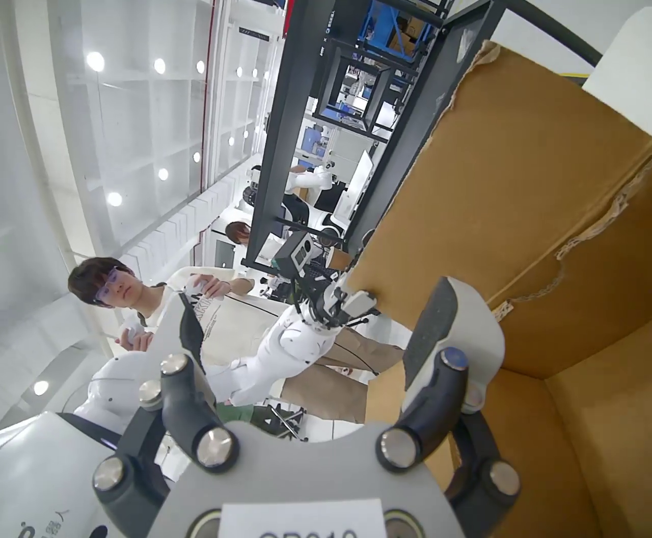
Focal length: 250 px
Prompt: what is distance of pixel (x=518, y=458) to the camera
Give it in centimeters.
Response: 20.9 centimeters

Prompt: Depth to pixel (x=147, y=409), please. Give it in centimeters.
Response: 7.6 centimeters

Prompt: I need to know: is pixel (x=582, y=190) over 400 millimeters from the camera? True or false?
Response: false

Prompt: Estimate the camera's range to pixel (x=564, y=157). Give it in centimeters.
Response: 15.8 centimeters

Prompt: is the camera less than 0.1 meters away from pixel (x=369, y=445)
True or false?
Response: true

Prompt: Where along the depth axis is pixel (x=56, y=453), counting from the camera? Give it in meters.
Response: 0.298 meters

